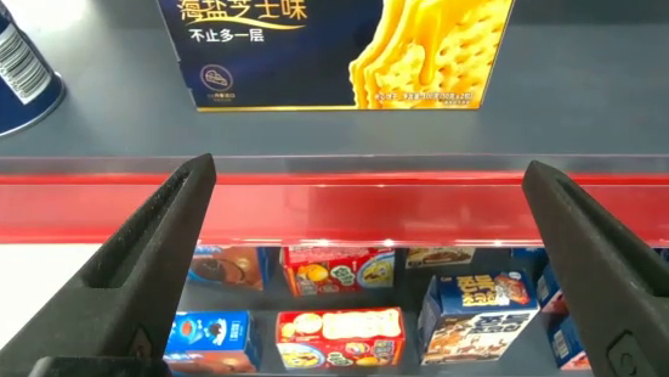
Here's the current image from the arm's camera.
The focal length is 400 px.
Q1. Let me know whether the dark blue cracker box seen at (344, 38) is farther from the camera than 4 in. Write 1 for yes and 0 for no.
A1. 1

Q2. Compute the depth of the point at (657, 105) in camera coordinates. In inches, please. Reply in plain English.
A2. Depth: 8.6 in.

Q3. What's the camera's distance to the point at (105, 13)? In inches, please. Reply in plain English.
A3. It's about 11.4 in away.

Q4. Tell me how far into the scene the point at (136, 164) sits, measured from the camera. In inches, please. Reply in plain English.
A4. Looks like 8.1 in.

